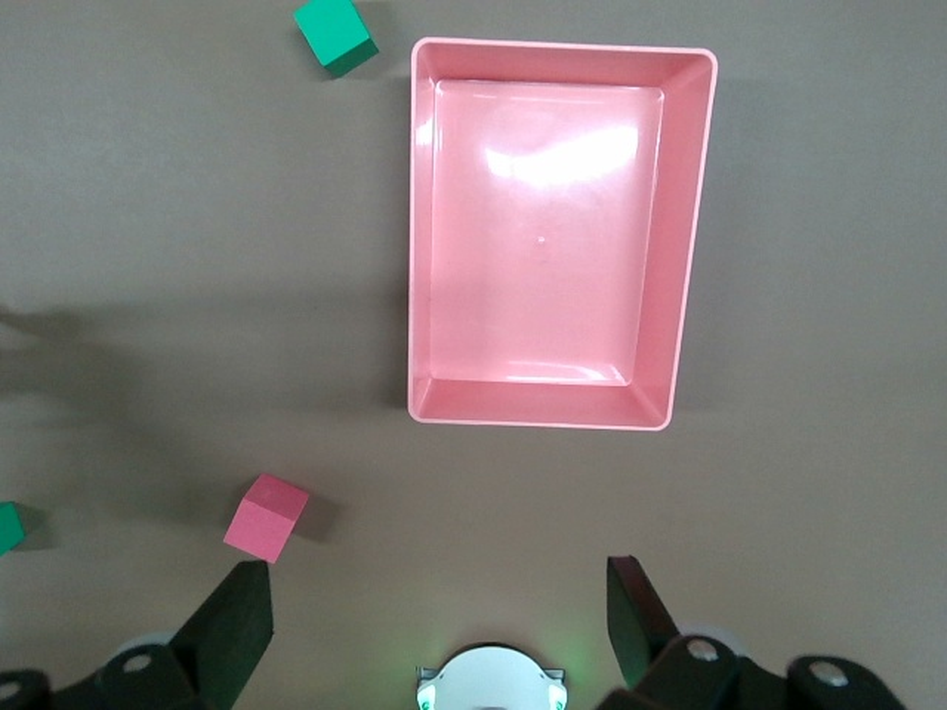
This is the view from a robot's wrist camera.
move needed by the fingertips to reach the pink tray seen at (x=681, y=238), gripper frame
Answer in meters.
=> right by 0.193 / up by 0.124 / forward by 0.352
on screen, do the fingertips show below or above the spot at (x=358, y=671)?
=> above
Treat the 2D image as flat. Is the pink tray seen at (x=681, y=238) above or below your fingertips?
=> above
